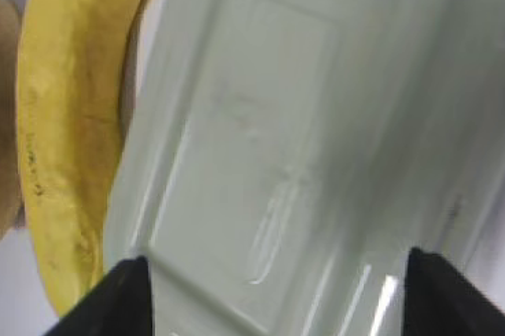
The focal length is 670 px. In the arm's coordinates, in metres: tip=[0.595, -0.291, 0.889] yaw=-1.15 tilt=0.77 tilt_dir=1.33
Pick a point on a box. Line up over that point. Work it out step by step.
Box: pixel (320, 130)
Where the gripper would land: (386, 270)
Error right in the picture: about -0.016 m
Error up in the picture: about 0.032 m
Picture right, in the arm's axes = (cos(yaw), sin(yaw)) = (cos(-1.15), sin(-1.15)) = (0.408, -0.913)
Picture up, in the arm's axes = (-sin(yaw), cos(yaw)) = (0.913, 0.408)
Move = error right * picture right + error up * picture up = -0.016 * (0.408, -0.913) + 0.032 * (0.913, 0.408) = (0.023, 0.028) m
New position = tip + move = (0.595, -0.291) + (0.023, 0.028) = (0.618, -0.263) m
Distance to move = sqrt(0.023^2 + 0.028^2) = 0.036 m
Already lined up (within 0.02 m)? 0.036 >= 0.02, so no
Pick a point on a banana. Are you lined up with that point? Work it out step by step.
Banana: pixel (71, 103)
Where the gripper would land: (386, 270)
Error right in the picture: about -0.153 m
Error up in the picture: about 0.050 m
Picture right, in the arm's axes = (cos(yaw), sin(yaw)) = (cos(-1.15), sin(-1.15)) = (0.408, -0.913)
Picture up, in the arm's axes = (-sin(yaw), cos(yaw)) = (0.913, 0.408)
Move = error right * picture right + error up * picture up = -0.153 * (0.408, -0.913) + 0.050 * (0.913, 0.408) = (-0.017, 0.160) m
New position = tip + move = (0.595, -0.291) + (-0.017, 0.160) = (0.578, -0.131) m
Distance to move = sqrt((-0.017)^2 + 0.160^2) = 0.161 m
Lined up (within 0.02 m)? 0.161 >= 0.02, so no
